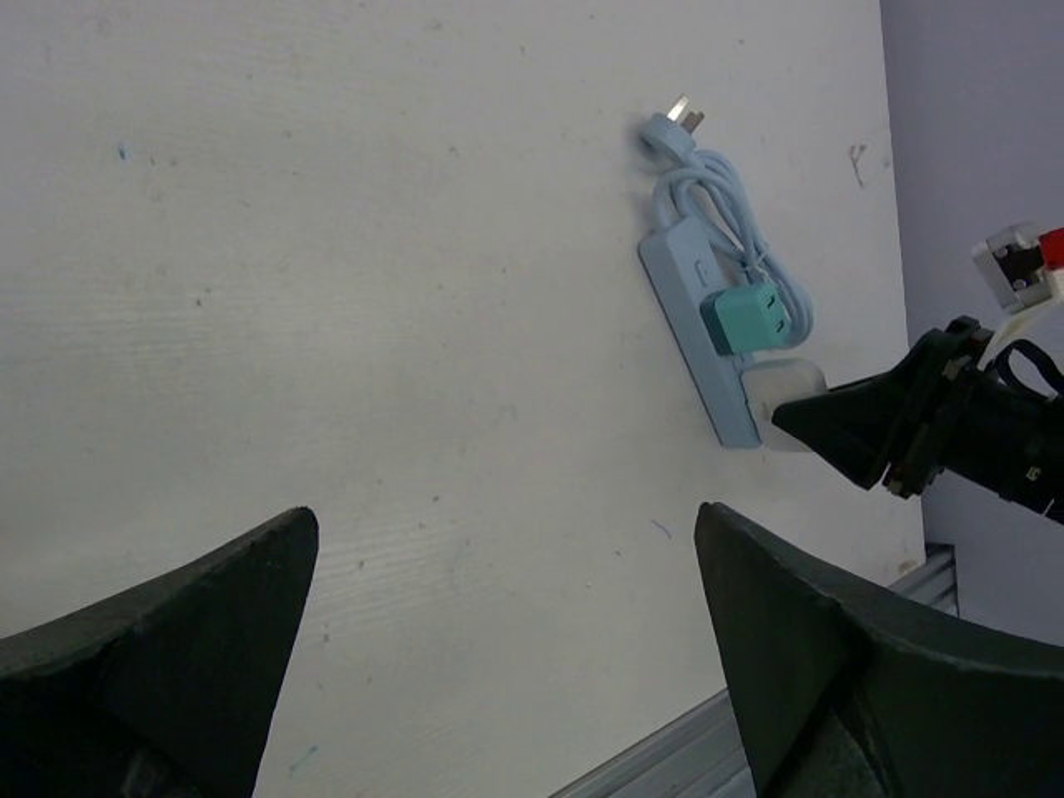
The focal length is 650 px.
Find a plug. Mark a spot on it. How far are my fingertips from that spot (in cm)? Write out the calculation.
Where the fingertips would meet: pixel (506, 511), depth ≈ 14.8 cm
Plug: pixel (743, 316), depth ≈ 41.3 cm
Forward = object depth - fingertip depth = 41.3 - 14.8 = 26.5 cm
Right of the fingertips ≈ 13.6 cm
Down from the fingertips ≈ -8.0 cm
Straight-line distance = √(forward² + right² + down²) = √(26.5² + 13.6² + (-8.0)²) = 30.8 cm
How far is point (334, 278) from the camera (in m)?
0.306
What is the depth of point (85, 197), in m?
0.245
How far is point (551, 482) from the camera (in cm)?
38.5
